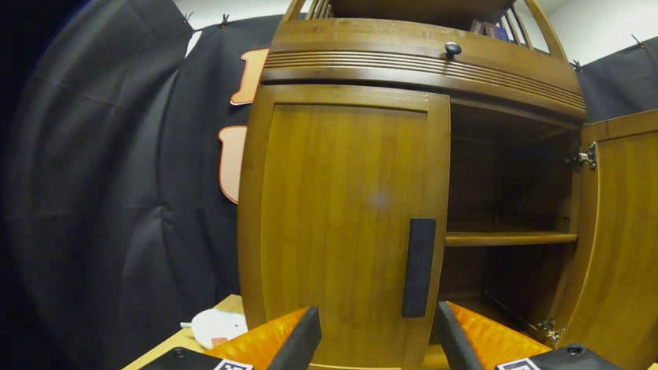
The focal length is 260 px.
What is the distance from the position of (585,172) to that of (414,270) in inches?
13.86

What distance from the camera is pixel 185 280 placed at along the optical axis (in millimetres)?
854

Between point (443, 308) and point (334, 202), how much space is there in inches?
8.48

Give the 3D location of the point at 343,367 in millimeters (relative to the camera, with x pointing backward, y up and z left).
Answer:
(-315, -340, -5)

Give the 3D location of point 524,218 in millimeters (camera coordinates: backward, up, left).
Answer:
(-450, -86, -446)

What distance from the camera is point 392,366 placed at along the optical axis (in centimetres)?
31.1

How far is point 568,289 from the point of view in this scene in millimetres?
251

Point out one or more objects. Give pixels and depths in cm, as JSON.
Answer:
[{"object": "shoe cabinet", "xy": [416, 64], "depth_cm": 30.5}, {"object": "dark vertical handle", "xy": [418, 267], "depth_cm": 27.5}, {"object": "shelf", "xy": [510, 239], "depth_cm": 28.5}]

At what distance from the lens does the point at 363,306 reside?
0.32 metres

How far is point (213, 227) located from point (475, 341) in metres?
1.02

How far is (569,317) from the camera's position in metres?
0.22

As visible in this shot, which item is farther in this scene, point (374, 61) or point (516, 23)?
point (516, 23)

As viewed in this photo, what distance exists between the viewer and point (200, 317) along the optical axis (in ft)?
1.52

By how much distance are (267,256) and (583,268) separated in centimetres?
50.5

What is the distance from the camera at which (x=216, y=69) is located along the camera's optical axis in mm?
930

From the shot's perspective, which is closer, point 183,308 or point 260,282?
point 260,282

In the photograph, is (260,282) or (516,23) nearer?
(260,282)

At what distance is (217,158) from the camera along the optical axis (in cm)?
92.9
